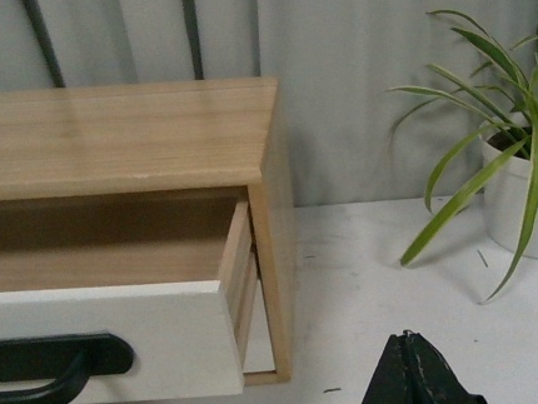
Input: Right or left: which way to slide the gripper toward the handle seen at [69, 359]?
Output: For the handle seen at [69, 359], it's left.
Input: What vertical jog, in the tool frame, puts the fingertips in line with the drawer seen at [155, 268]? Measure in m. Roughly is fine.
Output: It's 0.14 metres down in the gripper's frame.
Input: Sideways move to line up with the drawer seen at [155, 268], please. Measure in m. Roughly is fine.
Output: 0.15 metres to the left.
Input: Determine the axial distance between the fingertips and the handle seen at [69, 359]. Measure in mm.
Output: 110 millimetres forward.
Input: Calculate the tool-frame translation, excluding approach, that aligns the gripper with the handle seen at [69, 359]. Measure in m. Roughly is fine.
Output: Shift 0.15 metres to the left and 0.11 metres down.
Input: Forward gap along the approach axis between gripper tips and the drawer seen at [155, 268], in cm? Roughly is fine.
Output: About 24 centimetres, forward only.
